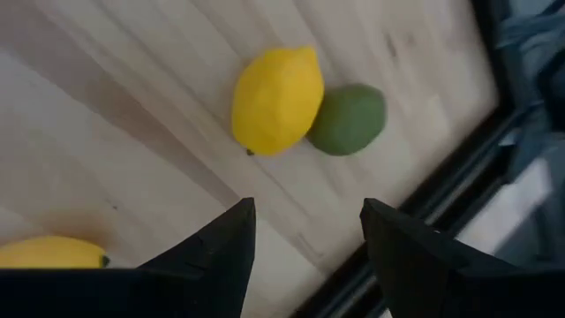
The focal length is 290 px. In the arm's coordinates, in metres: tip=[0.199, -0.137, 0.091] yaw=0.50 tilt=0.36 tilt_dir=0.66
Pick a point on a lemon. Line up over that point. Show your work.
Lemon: pixel (276, 99)
Going straight down, the gripper lands at: (265, 160)
Gap right in the picture ≈ 0.005 m
Gap up in the picture ≈ 0.036 m
Picture right, in the arm's axes = (cos(yaw), sin(yaw)) = (cos(0.50), sin(0.50)) = (0.878, 0.479)
Picture up, in the arm's axes = (-sin(yaw), cos(yaw)) = (-0.479, 0.878)
Move = gap right × picture right + gap up × picture up = 0.005 × (0.878, 0.479) + 0.036 × (-0.479, 0.878) = (-0.013, 0.034) m
Target = tip + move = (0.199, -0.137) + (-0.013, 0.034) = (0.186, -0.103) m
Distance to move = √((-0.013)² + 0.034²) = 0.036 m
Already lined up (within 0.02 m)? 0.036 ≥ 0.02, so no
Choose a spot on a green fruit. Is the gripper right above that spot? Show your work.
Green fruit: pixel (347, 119)
Going straight down, the gripper lands at: (265, 160)
Gap right in the picture ≈ 0.050 m
Gap up in the picture ≈ 0.023 m
Picture right, in the arm's axes = (cos(yaw), sin(yaw)) = (cos(0.50), sin(0.50)) = (0.878, 0.479)
Picture up, in the arm's axes = (-sin(yaw), cos(yaw)) = (-0.479, 0.878)
Move = gap right × picture right + gap up × picture up = 0.050 × (0.878, 0.479) + 0.023 × (-0.479, 0.878) = (0.033, 0.044) m
Target = tip + move = (0.199, -0.137) + (0.033, 0.044) = (0.232, -0.093) m
Distance to move = √(0.033² + 0.044²) = 0.055 m
Lined up (within 0.02 m)? 0.055 ≥ 0.02, so no
